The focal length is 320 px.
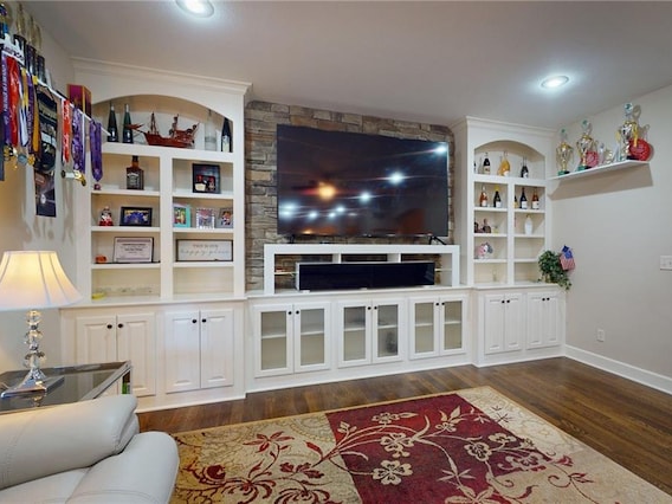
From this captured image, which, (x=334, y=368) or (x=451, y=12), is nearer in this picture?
(x=451, y=12)

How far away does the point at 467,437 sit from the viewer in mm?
2056

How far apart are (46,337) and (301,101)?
2.71 meters

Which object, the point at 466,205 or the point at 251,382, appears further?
the point at 466,205

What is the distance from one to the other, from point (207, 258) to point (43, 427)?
1.86 m

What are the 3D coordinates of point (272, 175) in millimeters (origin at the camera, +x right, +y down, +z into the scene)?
(-619, -746, 3093)

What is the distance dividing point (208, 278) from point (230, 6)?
2.07 meters

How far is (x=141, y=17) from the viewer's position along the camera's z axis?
190 centimetres

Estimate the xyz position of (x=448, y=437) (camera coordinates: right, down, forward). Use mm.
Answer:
(740, 1211, 2059)

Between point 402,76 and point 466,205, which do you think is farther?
point 466,205

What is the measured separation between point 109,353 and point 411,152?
3219 mm

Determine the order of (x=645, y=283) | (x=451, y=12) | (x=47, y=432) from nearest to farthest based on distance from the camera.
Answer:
(x=47, y=432), (x=451, y=12), (x=645, y=283)

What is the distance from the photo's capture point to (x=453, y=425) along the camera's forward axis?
86.5 inches

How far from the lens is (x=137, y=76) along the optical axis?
2477 millimetres

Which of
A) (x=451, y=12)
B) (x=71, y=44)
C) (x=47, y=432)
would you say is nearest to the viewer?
(x=47, y=432)

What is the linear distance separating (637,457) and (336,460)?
1.79m

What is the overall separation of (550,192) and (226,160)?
3.66m

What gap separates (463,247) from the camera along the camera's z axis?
353 cm

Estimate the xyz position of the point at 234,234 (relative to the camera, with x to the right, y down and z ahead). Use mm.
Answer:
(-863, -146, 2702)

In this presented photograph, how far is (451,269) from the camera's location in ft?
11.3

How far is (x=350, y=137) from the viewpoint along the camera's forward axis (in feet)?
10.3

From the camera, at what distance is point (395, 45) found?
2153 millimetres

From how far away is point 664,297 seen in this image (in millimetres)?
2751
